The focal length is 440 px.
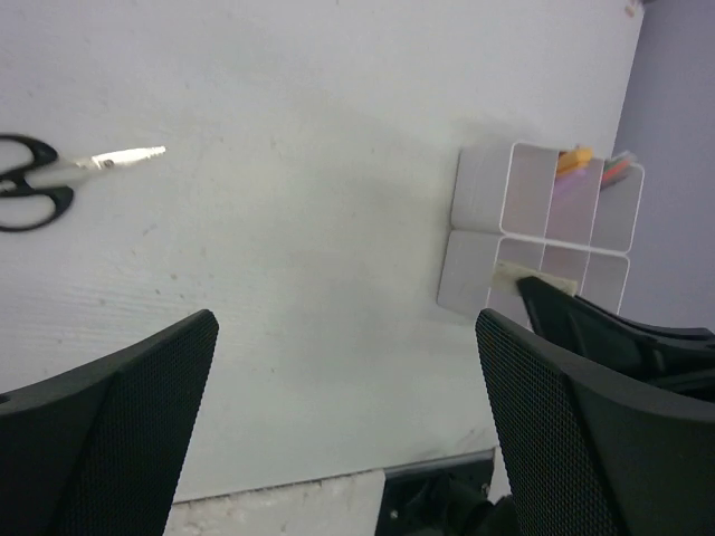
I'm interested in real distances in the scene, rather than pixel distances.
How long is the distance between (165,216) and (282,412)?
0.671 ft

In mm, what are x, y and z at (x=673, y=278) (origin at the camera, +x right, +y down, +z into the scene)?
(460, 11, 642)

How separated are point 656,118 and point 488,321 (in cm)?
74.3

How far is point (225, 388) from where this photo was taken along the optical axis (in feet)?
1.206

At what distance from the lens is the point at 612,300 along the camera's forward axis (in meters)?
0.480

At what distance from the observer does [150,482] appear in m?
0.101

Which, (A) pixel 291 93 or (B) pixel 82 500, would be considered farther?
(A) pixel 291 93

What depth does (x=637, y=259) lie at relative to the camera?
0.683 metres

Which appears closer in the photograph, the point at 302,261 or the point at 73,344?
the point at 73,344

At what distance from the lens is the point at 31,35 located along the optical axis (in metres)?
0.261

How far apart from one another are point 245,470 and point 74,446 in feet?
1.162

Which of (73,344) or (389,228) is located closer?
(73,344)

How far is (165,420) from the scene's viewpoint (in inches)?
4.30

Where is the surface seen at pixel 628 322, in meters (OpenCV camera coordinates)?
(0.175, 0.034, 0.286)

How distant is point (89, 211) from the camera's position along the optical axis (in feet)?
0.957

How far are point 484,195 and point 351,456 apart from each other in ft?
1.014

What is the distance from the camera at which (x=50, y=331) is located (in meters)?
0.289

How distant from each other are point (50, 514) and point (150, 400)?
0.106 ft

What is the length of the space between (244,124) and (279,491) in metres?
0.334

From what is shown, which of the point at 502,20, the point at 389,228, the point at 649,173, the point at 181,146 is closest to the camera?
the point at 181,146

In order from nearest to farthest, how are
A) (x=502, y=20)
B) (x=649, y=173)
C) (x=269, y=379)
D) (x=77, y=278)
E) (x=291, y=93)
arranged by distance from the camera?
(x=77, y=278)
(x=291, y=93)
(x=269, y=379)
(x=502, y=20)
(x=649, y=173)

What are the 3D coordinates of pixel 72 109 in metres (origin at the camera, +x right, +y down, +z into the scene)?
(-0.189, -0.104, 0.277)

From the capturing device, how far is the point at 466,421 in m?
0.571
